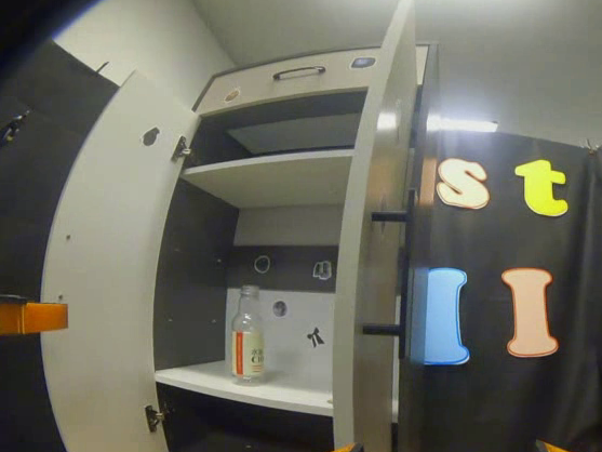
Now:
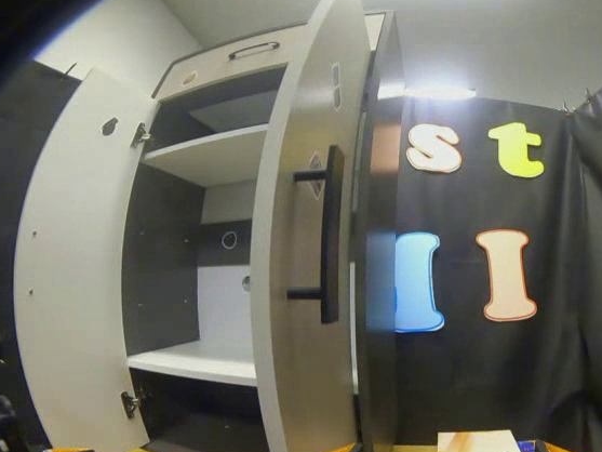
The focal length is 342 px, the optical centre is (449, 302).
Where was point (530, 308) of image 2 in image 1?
[551, 345]
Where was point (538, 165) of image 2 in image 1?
[563, 204]
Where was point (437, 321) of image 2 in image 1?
[462, 356]
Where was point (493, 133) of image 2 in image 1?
[519, 170]
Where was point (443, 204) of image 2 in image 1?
[471, 241]
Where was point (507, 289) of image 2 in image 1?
[530, 326]
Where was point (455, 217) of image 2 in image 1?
[482, 254]
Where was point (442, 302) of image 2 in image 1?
[468, 337]
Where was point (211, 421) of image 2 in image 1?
[232, 440]
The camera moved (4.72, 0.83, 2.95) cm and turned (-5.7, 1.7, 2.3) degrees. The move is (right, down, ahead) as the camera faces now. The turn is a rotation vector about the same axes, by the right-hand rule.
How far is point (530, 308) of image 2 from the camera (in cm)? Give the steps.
Same point in image 1: (551, 345)
Lens distortion: too large to triangulate
Depth: about 108.2 cm
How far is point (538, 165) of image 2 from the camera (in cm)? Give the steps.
Same point in image 1: (563, 204)
Lens distortion: too large to triangulate
Depth: about 114.3 cm
